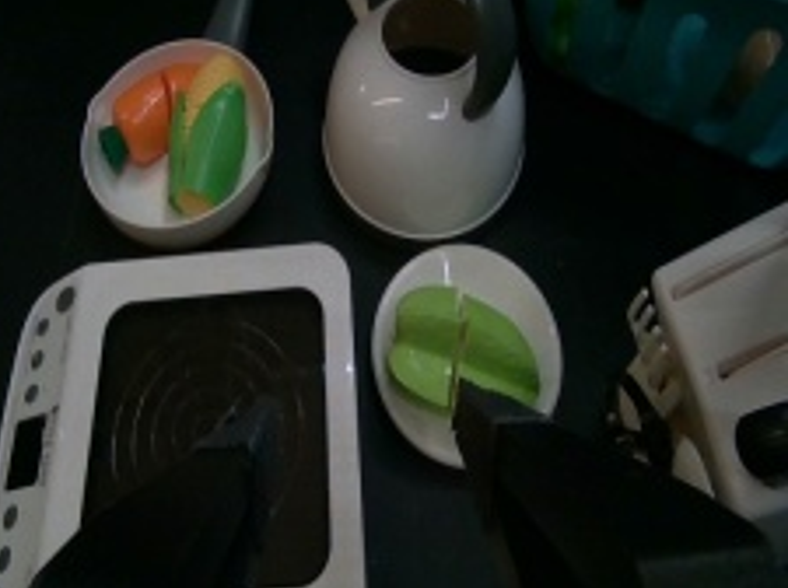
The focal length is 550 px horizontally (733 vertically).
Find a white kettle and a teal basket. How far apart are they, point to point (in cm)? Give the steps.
White kettle: at (425, 96), depth ≈ 27.5 cm
Teal basket: at (688, 26), depth ≈ 27.1 cm
Offset across the image ≈ 13.3 cm
Depth offset = 27.5 - 27.1 = 0.4 cm
Straight-line distance = √(offset across the image² + depth offset²) = √(13.3² + 0.4²) = 13.3 cm
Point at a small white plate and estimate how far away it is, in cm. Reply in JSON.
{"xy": [481, 274], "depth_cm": 29.1}
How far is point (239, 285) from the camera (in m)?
0.28
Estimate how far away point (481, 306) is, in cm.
25.8
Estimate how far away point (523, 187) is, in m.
0.32
